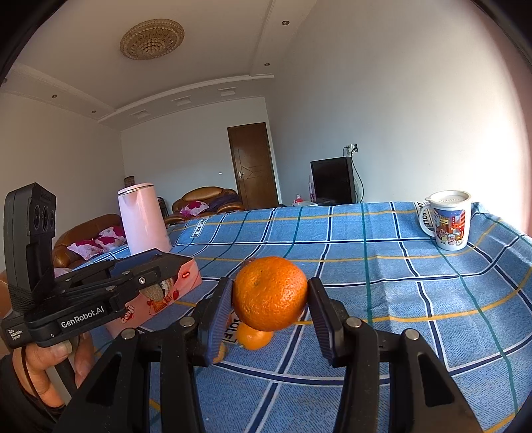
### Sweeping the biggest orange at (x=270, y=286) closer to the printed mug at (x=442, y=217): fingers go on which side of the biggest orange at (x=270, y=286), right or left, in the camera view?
left

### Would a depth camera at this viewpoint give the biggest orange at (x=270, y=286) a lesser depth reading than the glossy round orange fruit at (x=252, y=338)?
yes

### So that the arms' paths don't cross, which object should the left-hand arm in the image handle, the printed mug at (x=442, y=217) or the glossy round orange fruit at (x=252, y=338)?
the glossy round orange fruit

